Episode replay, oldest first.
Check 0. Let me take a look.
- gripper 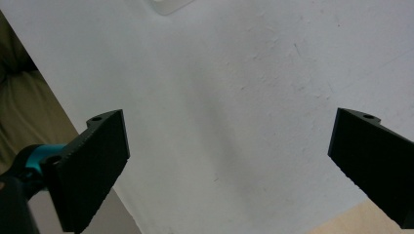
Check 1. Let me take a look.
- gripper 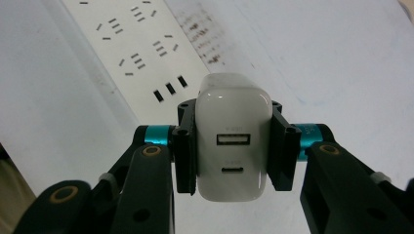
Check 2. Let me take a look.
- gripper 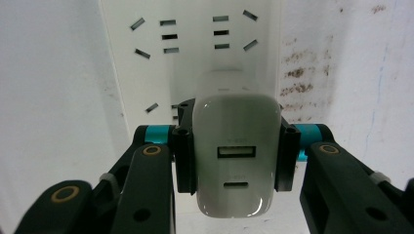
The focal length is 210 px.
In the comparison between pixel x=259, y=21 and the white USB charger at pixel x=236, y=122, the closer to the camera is the white USB charger at pixel x=236, y=122.
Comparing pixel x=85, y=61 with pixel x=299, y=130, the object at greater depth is pixel x=85, y=61.
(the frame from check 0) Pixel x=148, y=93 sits 214 mm from the camera.
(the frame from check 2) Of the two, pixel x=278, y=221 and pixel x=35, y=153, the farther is pixel x=278, y=221.
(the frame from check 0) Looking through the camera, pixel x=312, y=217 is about 227 mm away.
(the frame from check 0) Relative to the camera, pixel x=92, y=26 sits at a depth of 209 mm.
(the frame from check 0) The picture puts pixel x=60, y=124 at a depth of 339 mm.
